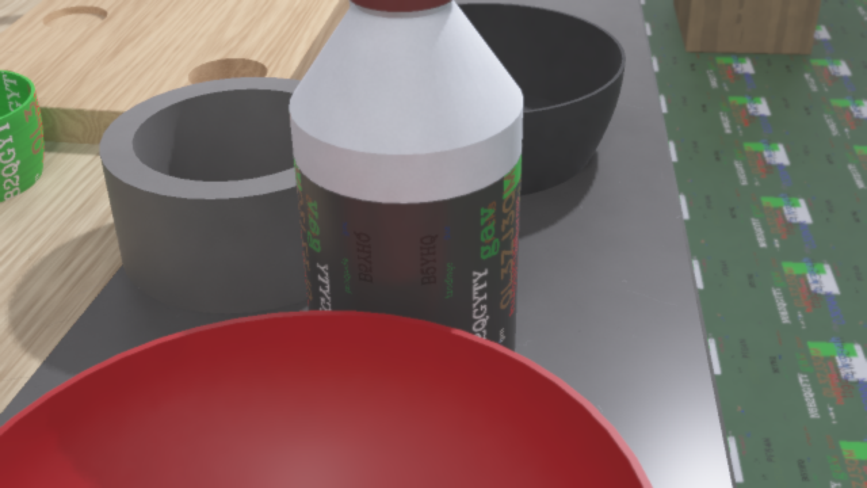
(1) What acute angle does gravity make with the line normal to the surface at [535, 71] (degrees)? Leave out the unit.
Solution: 71
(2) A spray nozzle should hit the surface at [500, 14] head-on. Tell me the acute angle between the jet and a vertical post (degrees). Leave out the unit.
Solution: 87
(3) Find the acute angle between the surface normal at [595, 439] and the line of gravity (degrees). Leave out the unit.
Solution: 86
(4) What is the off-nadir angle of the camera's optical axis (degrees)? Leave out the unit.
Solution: 57
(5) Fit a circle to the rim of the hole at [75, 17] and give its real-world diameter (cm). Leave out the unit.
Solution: 3
